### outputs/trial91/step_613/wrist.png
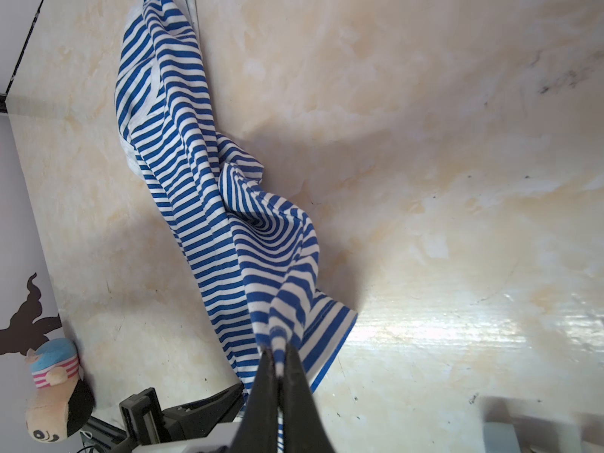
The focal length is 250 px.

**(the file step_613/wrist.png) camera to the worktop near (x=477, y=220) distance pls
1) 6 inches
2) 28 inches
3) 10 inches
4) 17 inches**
1) 6 inches

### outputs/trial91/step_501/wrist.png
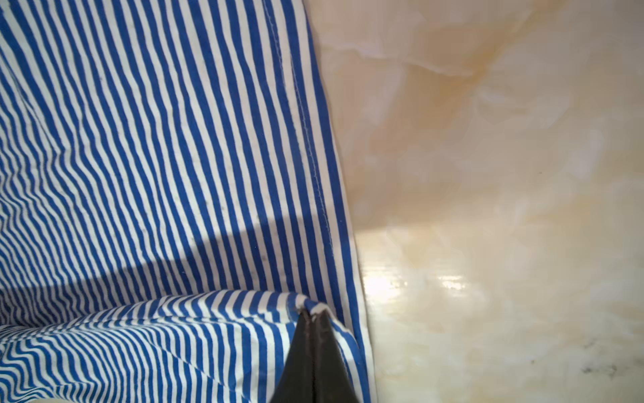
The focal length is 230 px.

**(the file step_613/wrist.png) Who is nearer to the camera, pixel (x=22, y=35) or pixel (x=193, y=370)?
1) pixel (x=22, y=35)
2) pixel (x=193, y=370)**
2) pixel (x=193, y=370)

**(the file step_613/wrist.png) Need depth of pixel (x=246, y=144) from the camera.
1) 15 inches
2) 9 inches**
2) 9 inches

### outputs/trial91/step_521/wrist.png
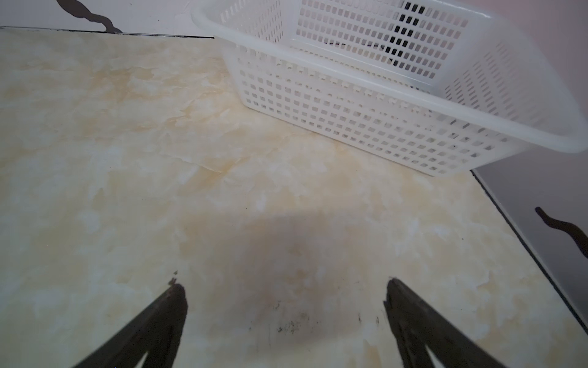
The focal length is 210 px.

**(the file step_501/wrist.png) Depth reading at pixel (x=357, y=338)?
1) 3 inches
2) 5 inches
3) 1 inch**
2) 5 inches

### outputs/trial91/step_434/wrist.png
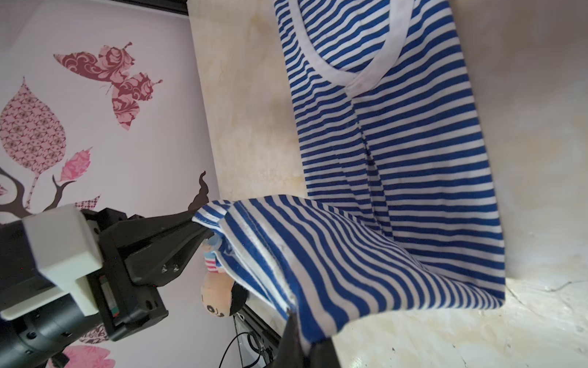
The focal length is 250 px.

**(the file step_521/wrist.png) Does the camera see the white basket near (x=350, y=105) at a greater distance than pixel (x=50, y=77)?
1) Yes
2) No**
2) No

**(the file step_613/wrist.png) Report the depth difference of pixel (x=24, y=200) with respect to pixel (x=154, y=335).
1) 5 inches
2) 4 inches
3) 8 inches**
3) 8 inches

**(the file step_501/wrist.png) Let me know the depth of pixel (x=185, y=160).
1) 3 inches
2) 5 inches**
2) 5 inches

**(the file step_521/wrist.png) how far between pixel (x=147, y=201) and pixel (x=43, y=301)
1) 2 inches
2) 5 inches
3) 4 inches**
3) 4 inches

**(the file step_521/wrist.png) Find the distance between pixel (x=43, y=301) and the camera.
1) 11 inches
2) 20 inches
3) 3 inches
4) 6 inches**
4) 6 inches

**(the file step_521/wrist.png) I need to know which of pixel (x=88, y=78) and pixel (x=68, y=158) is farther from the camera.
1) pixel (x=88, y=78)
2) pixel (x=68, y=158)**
1) pixel (x=88, y=78)

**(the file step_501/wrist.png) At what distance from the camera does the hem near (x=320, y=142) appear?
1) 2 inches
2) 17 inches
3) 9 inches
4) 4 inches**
4) 4 inches

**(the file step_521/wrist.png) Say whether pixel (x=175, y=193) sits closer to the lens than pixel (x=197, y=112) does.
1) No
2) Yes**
2) Yes

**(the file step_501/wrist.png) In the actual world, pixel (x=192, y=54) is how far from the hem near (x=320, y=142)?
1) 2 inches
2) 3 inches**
2) 3 inches

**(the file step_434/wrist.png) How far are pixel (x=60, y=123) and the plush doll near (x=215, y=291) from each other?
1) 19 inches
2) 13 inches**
1) 19 inches

